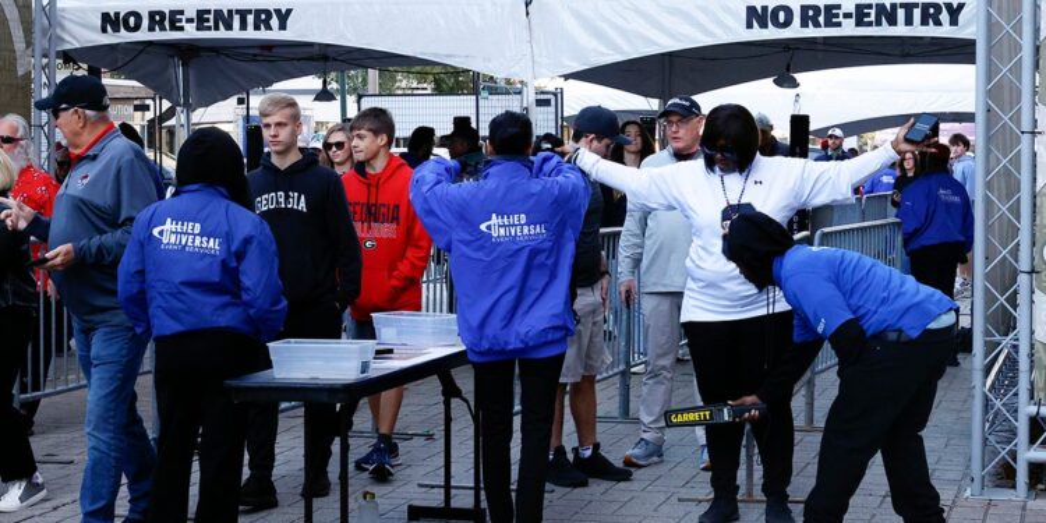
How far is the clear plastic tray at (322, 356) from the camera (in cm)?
583.2
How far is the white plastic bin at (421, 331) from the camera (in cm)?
698.8
